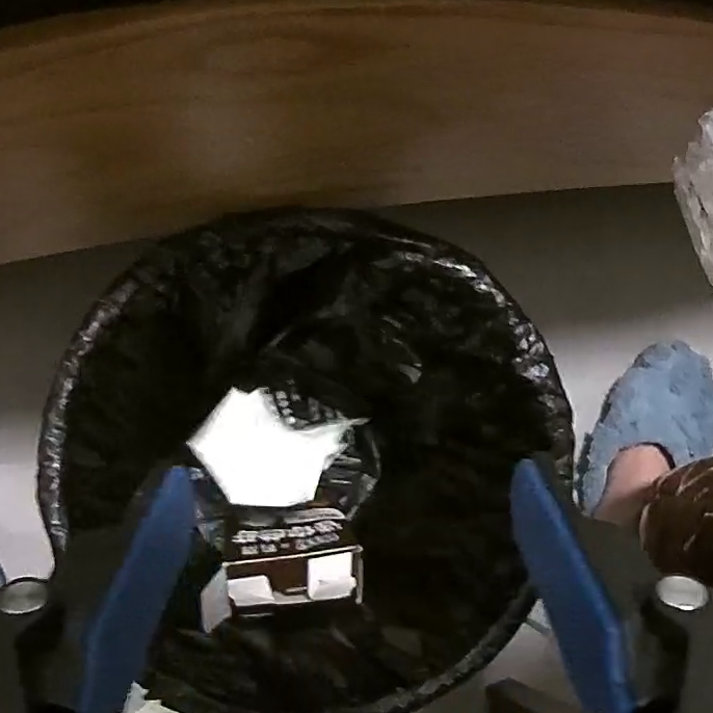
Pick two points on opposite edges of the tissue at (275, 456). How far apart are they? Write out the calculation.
True span ≈ 10.1 cm
Opposite edges: (199, 429), (321, 472)
Span in pixels = √((321 − 199)² + (472 − 429)²) = 129 px
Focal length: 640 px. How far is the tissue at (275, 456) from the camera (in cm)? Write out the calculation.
Depth = focal length × true span / span in pixels = 640 × 10.1 / 129 = 50.1 cm
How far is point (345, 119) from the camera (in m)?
0.27
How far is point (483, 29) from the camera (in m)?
0.23
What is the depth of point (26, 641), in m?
0.07
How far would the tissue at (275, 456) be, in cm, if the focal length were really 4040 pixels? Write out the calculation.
Depth = focal length × true span / span in pixels = 4040 × 10.1 / 129 = 316.3 cm
